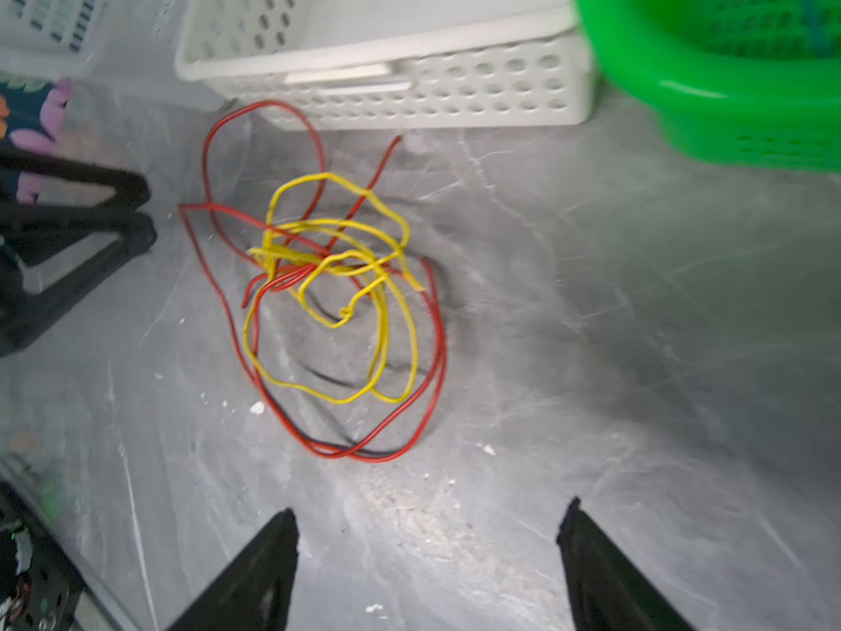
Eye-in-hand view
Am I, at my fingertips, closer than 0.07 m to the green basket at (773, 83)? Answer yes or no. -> No
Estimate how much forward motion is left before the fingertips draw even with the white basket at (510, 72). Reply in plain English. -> For the fingertips to be even with the white basket at (510, 72), the arm must advance 0.134 m.
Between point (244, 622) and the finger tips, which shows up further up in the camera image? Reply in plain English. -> In the camera image, the finger tips appear further up.
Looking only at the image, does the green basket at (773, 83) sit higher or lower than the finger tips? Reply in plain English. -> In the image, the green basket at (773, 83) appears higher than the finger tips.
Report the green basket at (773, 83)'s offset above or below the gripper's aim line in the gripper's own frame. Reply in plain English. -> The up/down move of the end effector in its own frame that lines it up with the green basket at (773, 83) is 0.097 m up.
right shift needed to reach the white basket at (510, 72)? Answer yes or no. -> Yes
